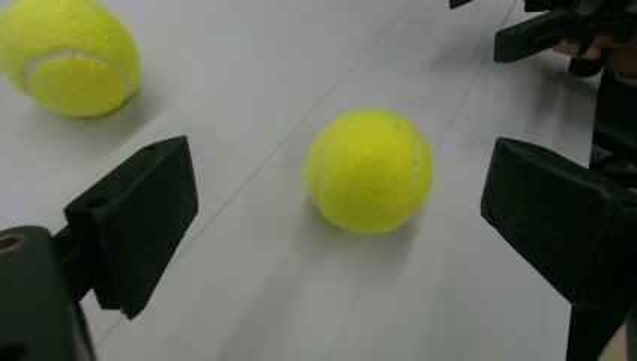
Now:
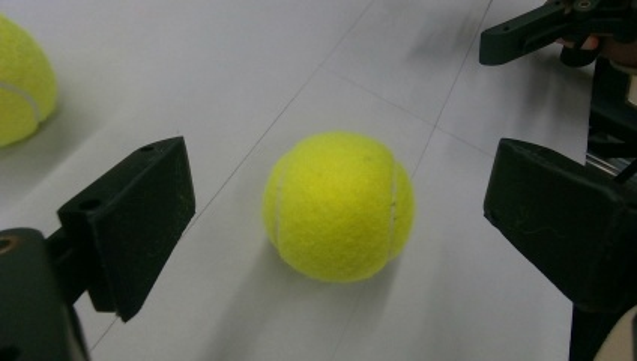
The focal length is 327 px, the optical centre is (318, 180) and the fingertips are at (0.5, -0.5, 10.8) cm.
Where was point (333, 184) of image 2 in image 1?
[368, 142]
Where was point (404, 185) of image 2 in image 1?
[425, 150]
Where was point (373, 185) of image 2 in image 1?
[400, 145]
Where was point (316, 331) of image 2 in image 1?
[345, 279]
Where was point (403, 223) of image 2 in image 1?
[423, 180]
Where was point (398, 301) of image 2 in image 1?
[417, 261]
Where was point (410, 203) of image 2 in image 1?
[429, 166]
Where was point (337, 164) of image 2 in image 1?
[371, 128]
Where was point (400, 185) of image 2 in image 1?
[421, 149]
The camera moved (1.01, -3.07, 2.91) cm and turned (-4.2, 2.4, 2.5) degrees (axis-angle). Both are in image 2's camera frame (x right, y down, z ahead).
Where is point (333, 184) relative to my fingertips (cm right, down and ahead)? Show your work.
Match in image 1: (368, 142)
Lens distortion: small
Without the rotation = (368, 142) rotated by (4.2, -2.4, -2.5) degrees = (352, 116)
Shift in y = 116 − 184 = -68 px
Pixels from centre = 116 − 180 = -64 px
Depth = (focal length × move down − pixels from centre × move ahead) / shift = (327 × (-3.07) − (-64) × 2.91) / (-68) = (-1003.89 − (-186.24)) / (-68) = -817.65 / (-68) = 12.0 cm
Right of the camera = (x − centre x) × depth / focal length = (333 − 318) × 12.0 / 327 = 0.6 cm
Down from the camera = (y − centre y) × depth / focal length = (184 − 180) × 12.0 / 327 = 0.1 cm
Offset = (right, down, depth) − fingertips = (0.6, 0.1, 12.0) − (0.5, -0.5, 10.8) = (0.1, 0.6, 1.2) cm
Between the fingers? maybe
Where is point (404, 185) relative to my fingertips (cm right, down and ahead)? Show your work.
Match in image 1: (425, 150)
Lens distortion: small
Without the rotation = (425, 150) rotated by (4.2, -2.4, -2.5) degrees = (409, 122)
Shift in y = 122 − 185 = -63 px
Pixels from centre = 122 − 180 = -58 px
Depth = (focal length × move down − pixels from centre × move ahead) / shift = (327 × (-3.07) − (-58) × 2.91) / (-63) = (-1003.89 − (-168.78)) / (-63) = -835.11 / (-63) = 13.3 cm
Right of the camera = (x − centre x) × depth / focal length = (404 − 318) × 13.3 / 327 = 3.5 cm
Down from the camera = (y − centre y) × depth / focal length = (185 − 180) × 13.3 / 327 = 0.2 cm
Offset = (right, down, depth) − fingertips = (3.5, 0.2, 13.3) − (0.5, -0.5, 10.8) = (3.0, 0.7, 2.5) cm
Between the fingers? no
